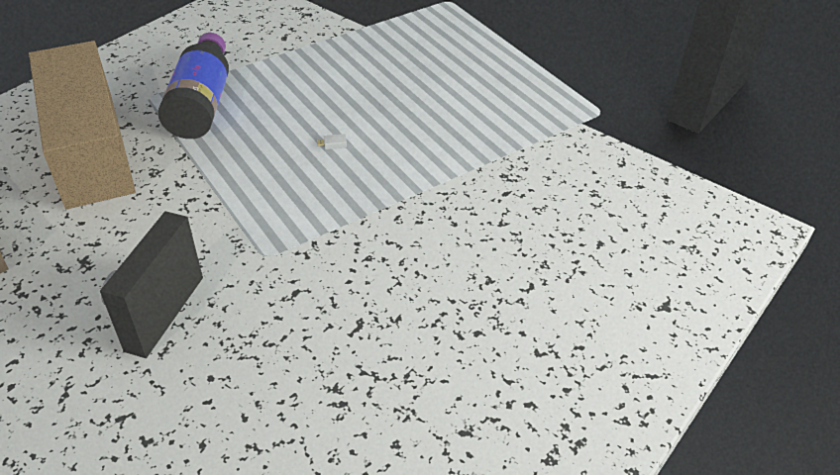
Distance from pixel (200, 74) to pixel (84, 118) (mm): 131
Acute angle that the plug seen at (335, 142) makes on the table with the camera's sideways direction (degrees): 9
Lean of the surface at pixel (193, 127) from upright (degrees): 0
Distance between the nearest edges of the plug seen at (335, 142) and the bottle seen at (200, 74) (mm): 106
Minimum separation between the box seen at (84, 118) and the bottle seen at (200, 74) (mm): 39
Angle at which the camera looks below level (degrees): 45
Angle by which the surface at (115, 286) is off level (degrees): 0
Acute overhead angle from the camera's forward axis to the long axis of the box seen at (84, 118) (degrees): 24
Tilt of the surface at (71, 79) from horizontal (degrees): 0
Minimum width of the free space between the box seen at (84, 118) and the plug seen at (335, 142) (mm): 179
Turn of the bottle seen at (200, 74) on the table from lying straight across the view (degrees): 89
